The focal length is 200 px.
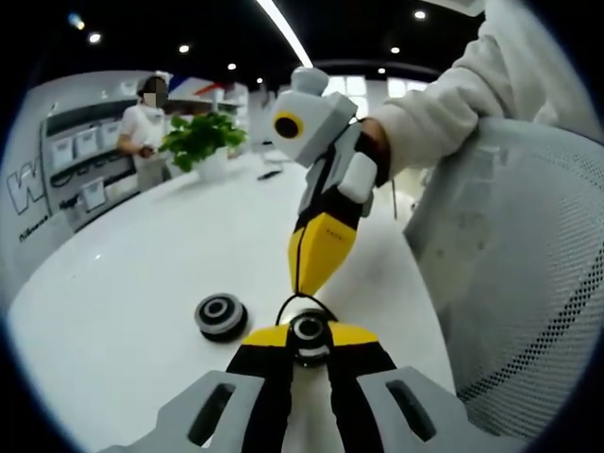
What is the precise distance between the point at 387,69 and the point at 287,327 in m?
5.683

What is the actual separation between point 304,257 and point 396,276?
0.388 feet

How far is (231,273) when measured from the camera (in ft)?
0.696

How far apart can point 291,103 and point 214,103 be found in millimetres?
3595

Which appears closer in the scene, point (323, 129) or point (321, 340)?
point (321, 340)

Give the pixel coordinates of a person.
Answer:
[142, 127]

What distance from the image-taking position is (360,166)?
0.124 meters

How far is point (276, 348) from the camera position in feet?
0.257

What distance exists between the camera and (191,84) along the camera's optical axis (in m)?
2.489

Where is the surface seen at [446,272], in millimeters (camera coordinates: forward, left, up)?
(192, -166, -48)

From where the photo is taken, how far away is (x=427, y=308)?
0.143 metres

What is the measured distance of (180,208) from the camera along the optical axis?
46.3cm

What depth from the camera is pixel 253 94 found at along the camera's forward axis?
419.7 cm

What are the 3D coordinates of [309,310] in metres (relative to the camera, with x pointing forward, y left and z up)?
(0.139, -0.002, -0.058)

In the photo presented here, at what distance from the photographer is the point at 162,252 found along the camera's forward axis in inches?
10.32

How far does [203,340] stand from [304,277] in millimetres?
105

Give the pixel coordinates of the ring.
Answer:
[294,304]

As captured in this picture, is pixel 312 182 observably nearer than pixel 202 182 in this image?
Yes

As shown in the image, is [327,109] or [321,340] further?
[327,109]
